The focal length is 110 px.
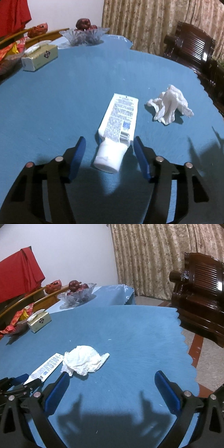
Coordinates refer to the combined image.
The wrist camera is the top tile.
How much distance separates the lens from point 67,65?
0.907 ft

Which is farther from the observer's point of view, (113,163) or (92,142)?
(92,142)

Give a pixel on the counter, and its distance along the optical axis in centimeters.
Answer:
[57,103], 17.2 centimeters

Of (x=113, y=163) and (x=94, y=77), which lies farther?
(x=94, y=77)

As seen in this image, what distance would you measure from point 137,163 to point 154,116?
0.085 meters

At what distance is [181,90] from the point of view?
236 millimetres

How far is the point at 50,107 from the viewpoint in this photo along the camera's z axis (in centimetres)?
16.5

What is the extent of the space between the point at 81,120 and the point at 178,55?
1780 mm

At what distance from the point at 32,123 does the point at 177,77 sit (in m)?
0.398

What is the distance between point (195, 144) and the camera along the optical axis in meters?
0.134

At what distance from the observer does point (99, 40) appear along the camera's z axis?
47.7cm

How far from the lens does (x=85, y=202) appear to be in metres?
0.080

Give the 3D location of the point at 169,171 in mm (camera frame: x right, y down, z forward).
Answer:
(41, 42, 58)

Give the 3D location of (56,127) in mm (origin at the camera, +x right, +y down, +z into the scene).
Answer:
(-81, 23, 140)

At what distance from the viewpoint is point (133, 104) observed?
0.179 metres

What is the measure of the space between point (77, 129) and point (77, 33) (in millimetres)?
456

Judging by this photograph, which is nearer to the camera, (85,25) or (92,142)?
(92,142)

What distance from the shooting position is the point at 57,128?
5.50 inches
